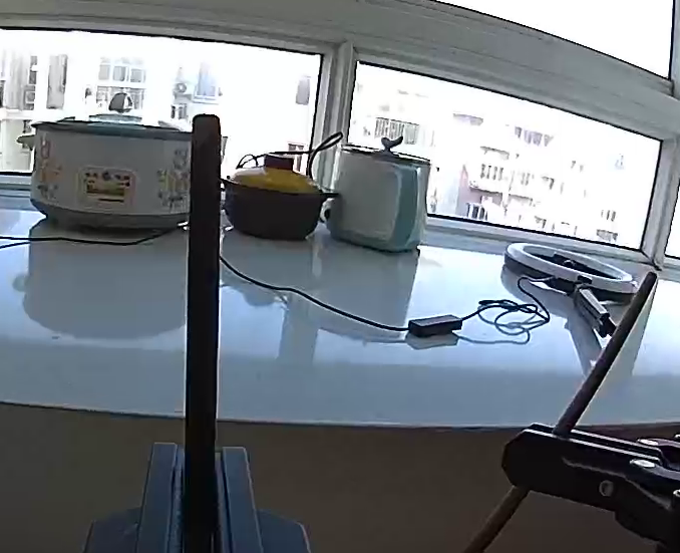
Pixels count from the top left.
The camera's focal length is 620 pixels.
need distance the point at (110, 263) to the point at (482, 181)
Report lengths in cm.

approx 85.9 cm

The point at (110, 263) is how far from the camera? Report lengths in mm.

Roughly 691 mm from the viewpoint.

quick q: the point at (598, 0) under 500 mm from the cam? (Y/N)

N

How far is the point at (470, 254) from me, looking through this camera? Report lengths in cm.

109.7 cm or so.

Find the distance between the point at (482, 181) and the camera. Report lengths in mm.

The point at (482, 181) sits about 1298 mm away.

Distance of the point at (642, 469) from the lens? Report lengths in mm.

158 mm or so.

